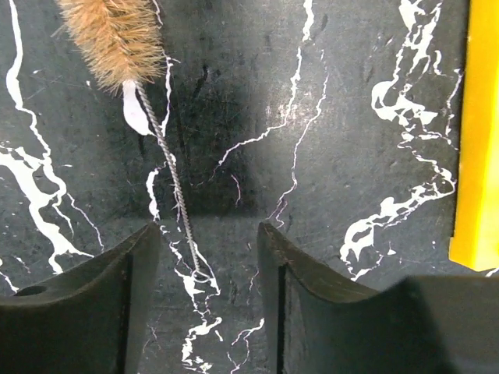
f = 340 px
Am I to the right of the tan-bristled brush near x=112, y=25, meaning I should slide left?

Yes

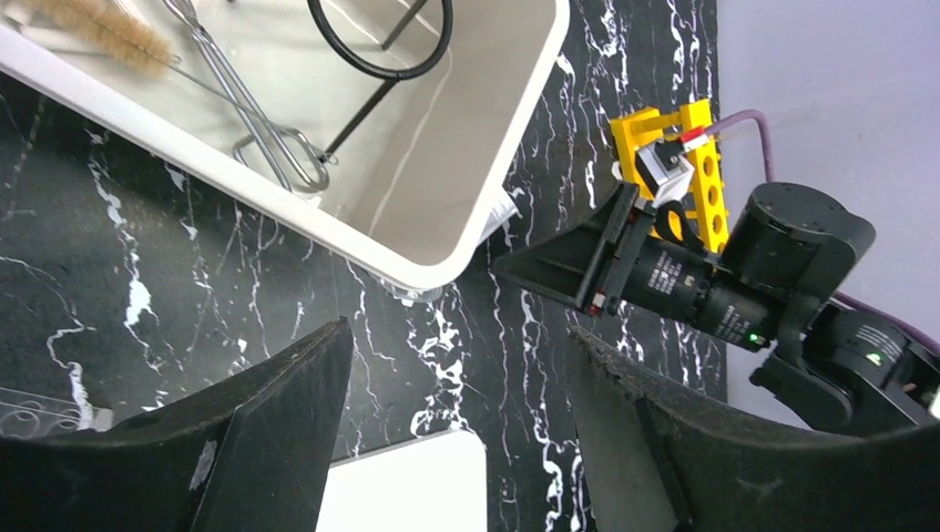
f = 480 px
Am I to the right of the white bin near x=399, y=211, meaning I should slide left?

Yes

